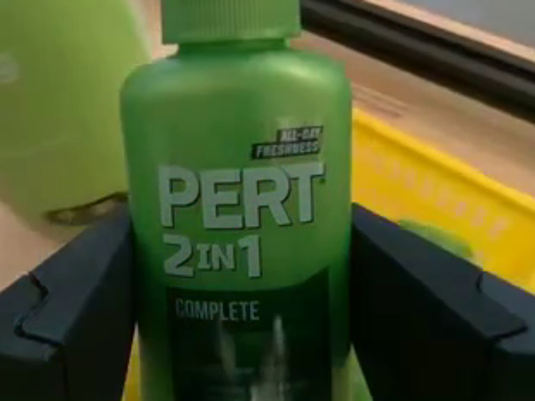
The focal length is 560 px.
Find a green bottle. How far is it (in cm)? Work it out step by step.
Location: (235, 108)
Edges: (132, 189), (349, 188)
Apparent size = sqrt((349 - 132)**2 + (189 - 188)**2) = 217 px
True size ~ 3.4 cm
Distance = focal length * true size / apparent size = 560 * 3.4 / 217 = 8.8 cm
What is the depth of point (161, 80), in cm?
8.5
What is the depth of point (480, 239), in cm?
21.7
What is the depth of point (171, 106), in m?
0.083
